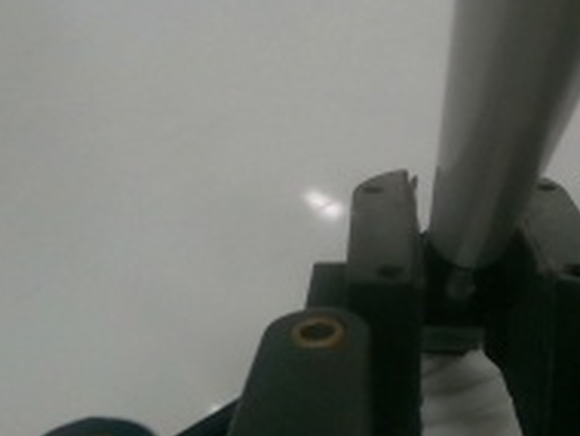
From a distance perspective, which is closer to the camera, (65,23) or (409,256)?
(409,256)

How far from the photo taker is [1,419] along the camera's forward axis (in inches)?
6.20

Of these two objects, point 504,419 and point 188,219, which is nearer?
point 504,419

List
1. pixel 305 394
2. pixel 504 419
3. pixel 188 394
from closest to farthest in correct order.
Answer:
1. pixel 305 394
2. pixel 504 419
3. pixel 188 394

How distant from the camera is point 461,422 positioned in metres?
0.11

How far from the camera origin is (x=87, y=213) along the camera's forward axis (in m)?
0.17

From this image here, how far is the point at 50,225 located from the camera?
0.17 metres

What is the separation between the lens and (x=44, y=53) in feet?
0.64

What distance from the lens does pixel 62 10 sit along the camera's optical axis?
197 mm

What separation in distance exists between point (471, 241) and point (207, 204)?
84 mm

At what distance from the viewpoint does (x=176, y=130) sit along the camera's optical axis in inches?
6.45

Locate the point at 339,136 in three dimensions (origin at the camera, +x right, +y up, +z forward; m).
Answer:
(0.011, 0.018, 0.144)

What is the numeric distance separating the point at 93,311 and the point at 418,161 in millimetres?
79

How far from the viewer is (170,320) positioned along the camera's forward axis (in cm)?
14.6

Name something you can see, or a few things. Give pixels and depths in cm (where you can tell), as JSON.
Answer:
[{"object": "grey marker", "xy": [544, 7]}, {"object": "board", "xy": [56, 53], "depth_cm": 19.2}]

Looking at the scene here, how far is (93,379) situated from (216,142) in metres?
0.06

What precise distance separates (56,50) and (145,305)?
83 mm

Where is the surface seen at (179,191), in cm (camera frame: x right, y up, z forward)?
(-2.4, 0.6, 15.7)
